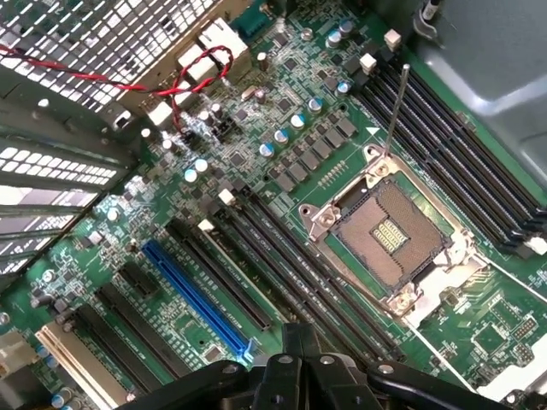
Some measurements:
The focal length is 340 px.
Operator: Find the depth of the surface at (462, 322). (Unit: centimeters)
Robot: 21.3
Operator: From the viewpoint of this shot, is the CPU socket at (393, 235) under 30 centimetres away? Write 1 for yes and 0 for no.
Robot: 1
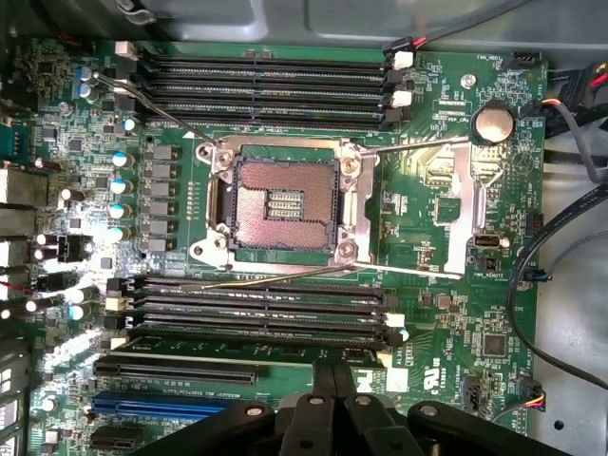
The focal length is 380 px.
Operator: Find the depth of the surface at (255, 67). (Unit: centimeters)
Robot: 21.0
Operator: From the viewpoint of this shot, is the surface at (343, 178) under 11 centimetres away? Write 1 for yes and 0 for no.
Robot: 0
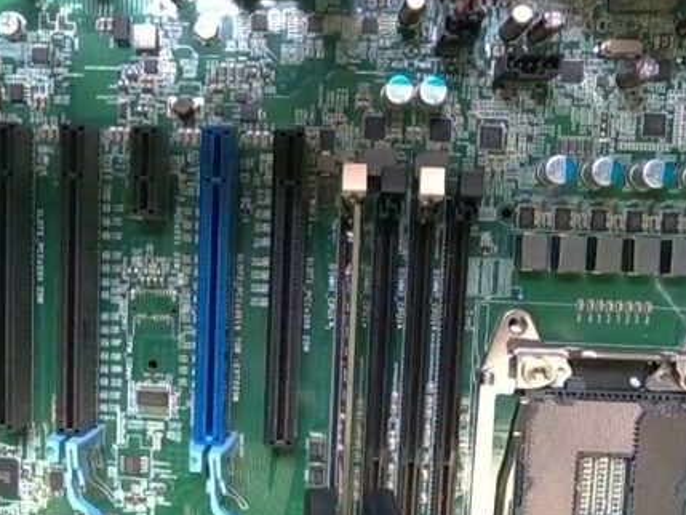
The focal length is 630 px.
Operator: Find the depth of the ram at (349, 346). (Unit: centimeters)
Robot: 18.2
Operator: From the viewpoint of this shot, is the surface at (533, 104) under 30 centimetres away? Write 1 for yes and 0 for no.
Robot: 1
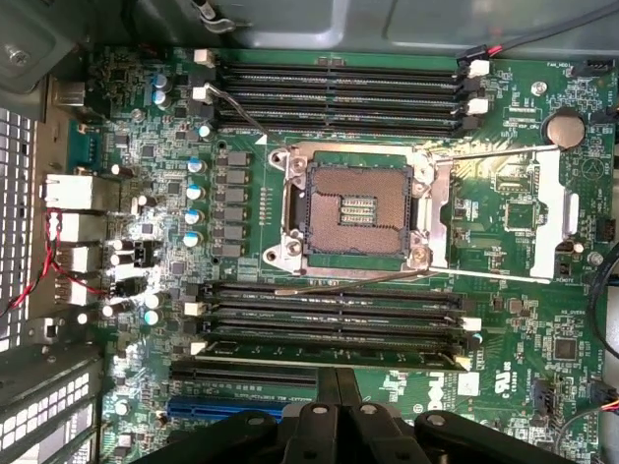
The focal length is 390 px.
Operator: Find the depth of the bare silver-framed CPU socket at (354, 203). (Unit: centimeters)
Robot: 22.0
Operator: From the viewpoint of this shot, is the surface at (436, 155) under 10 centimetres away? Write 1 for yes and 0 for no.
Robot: 0
